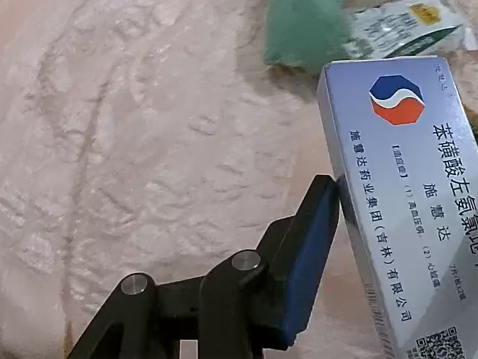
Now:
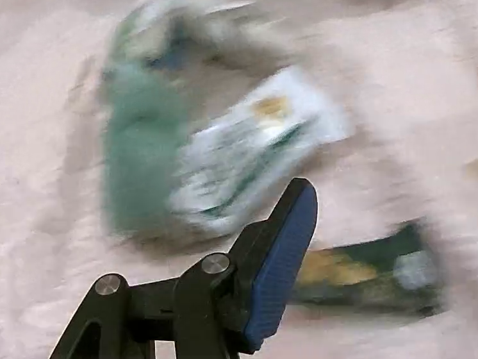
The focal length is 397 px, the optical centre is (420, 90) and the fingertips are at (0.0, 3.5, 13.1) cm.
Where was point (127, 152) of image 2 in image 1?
[306, 4]
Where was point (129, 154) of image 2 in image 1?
[308, 6]
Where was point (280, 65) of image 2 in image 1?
out of view
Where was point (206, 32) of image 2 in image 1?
out of view
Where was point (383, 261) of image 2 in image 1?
out of view
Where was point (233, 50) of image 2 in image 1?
out of view
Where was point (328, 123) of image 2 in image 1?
[465, 36]
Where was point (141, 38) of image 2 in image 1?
out of view
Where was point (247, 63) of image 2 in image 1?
out of view
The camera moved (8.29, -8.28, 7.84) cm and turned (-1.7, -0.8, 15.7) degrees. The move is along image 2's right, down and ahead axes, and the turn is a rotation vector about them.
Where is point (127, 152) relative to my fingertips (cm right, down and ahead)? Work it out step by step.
Same point in image 1: (306, 4)
Lens distortion: too large to triangulate
Depth ~ 18.2 cm
Right of the camera ~ -17.0 cm
Down from the camera ~ 3.6 cm
Offset = (right, down, depth) - fingertips = (-17.0, 3.6, 18.2) - (0.0, 3.5, 13.1) = (-17.0, 0.1, 5.1) cm
Between the fingers? no
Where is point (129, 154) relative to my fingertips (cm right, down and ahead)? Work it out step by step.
Same point in image 1: (308, 6)
Lens distortion: too large to triangulate
Depth ~ 18.1 cm
Right of the camera ~ -16.8 cm
Down from the camera ~ 3.7 cm
Offset = (right, down, depth) - fingertips = (-16.8, 3.7, 18.1) - (0.0, 3.5, 13.1) = (-16.8, 0.2, 5.0) cm
Between the fingers? no
